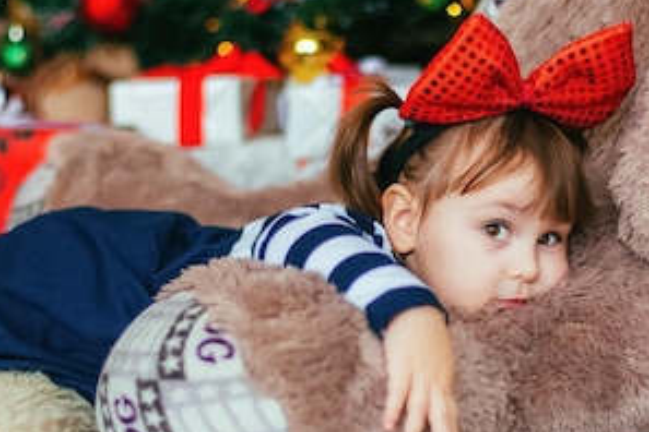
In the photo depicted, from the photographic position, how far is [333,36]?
7.62ft

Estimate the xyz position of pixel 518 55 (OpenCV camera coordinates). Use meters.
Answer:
(0.21, -0.18, 1.39)

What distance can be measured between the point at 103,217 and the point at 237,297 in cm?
35

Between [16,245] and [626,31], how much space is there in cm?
62

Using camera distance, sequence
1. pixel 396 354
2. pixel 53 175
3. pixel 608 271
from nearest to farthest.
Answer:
pixel 396 354 → pixel 608 271 → pixel 53 175

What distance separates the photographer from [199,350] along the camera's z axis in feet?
3.15

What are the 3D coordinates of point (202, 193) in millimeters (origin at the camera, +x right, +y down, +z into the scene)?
(-163, -31, 1693)

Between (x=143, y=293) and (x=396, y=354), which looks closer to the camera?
(x=396, y=354)

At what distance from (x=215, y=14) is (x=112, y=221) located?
3.92 ft

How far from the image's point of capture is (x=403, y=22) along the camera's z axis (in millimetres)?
2388

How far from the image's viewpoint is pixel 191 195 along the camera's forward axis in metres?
1.69

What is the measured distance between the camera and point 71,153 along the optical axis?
67.6 inches

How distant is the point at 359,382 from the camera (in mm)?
950

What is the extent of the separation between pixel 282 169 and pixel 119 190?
1.33ft

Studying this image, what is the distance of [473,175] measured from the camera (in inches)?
43.5

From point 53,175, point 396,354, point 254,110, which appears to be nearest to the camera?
point 396,354

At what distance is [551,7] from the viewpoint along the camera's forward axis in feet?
4.52

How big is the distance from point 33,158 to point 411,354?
3.43 ft

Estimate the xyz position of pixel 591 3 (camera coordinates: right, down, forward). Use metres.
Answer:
(0.28, -0.23, 1.33)

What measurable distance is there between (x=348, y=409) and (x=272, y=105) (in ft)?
4.20

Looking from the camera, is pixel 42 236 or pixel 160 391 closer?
pixel 160 391

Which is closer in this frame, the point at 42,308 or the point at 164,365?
the point at 164,365

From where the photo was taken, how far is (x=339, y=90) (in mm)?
2010
